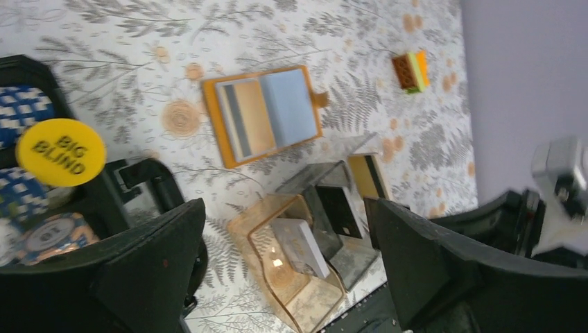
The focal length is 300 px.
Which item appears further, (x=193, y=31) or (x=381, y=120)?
(x=381, y=120)

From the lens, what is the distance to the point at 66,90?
0.858 feet

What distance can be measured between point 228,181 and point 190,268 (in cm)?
23.5

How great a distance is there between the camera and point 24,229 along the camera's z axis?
0.200 metres

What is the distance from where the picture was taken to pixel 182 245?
0.117 meters

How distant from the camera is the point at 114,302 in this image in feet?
0.240

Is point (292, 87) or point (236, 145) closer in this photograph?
point (236, 145)

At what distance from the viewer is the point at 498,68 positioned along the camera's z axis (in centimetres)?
71.3

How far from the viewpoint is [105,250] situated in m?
0.081

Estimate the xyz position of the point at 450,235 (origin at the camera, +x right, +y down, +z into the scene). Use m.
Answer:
(0.050, 0.021, 0.096)

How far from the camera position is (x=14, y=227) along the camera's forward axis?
19.7 centimetres

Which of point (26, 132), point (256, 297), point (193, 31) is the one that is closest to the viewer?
point (26, 132)

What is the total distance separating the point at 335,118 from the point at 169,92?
0.248 meters

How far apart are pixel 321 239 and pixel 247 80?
25.1cm

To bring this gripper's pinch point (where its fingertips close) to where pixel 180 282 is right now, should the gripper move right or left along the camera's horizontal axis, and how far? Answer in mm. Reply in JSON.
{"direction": "left", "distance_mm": 43}

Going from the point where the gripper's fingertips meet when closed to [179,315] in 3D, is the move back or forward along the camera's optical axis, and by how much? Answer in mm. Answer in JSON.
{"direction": "back", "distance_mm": 34}

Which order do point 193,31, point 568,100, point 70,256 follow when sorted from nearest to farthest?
point 70,256 → point 193,31 → point 568,100

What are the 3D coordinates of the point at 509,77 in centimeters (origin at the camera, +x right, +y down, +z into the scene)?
(50.9, -22.0, 70.2)

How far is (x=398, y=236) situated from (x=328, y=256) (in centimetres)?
35.5

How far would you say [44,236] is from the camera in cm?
19.6

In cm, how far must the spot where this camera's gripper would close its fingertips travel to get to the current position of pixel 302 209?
21.3

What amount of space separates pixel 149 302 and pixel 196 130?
0.265 m

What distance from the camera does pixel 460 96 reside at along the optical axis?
0.730 meters

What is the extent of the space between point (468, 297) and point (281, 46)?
1.286ft

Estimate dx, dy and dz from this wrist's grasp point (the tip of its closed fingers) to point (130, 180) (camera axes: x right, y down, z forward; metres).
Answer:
(-0.139, -0.010, 0.104)

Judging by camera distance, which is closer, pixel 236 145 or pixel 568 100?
pixel 236 145

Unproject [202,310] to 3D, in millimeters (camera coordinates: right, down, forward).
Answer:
(-106, 160, 338)
